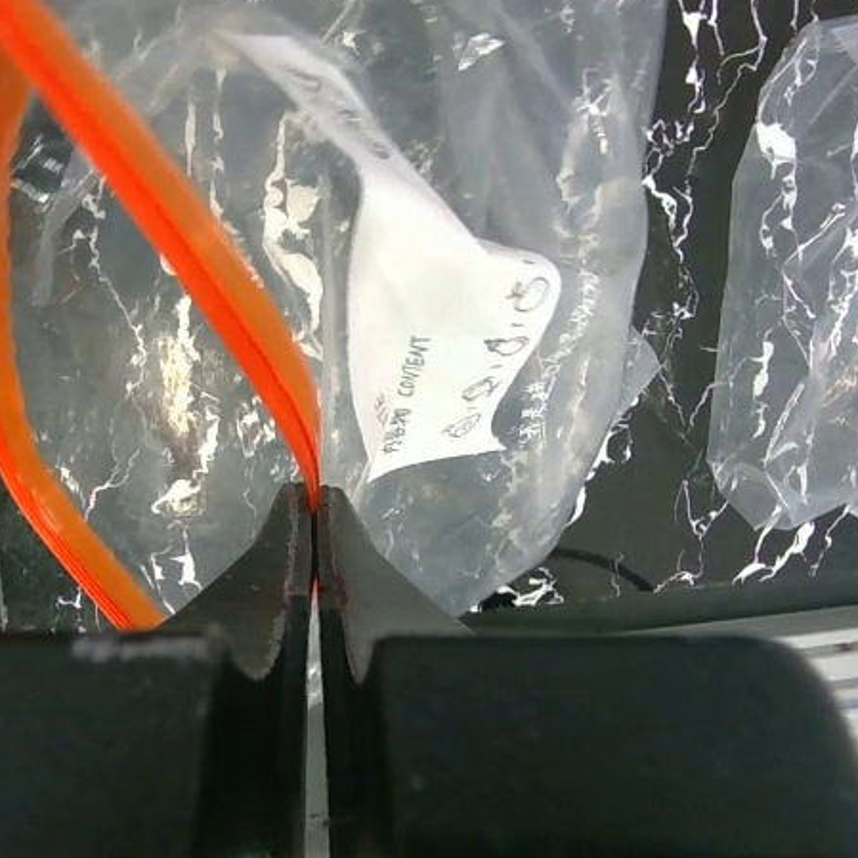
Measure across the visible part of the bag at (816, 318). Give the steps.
Physical span ≈ 23.6 cm
Edge pixels: (816, 23), (816, 514)
Apparent span = 514 - 23 = 491 px
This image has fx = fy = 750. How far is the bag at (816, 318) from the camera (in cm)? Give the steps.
Depth = focal length · physical span / apparent span = 750 · 23.6 / 491 = 36.0 cm
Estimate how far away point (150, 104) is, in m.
0.263
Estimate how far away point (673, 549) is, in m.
0.400
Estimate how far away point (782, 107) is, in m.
0.320
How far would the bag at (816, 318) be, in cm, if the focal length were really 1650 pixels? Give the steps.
Depth = focal length · physical span / apparent span = 1650 · 23.6 / 491 = 79.3 cm
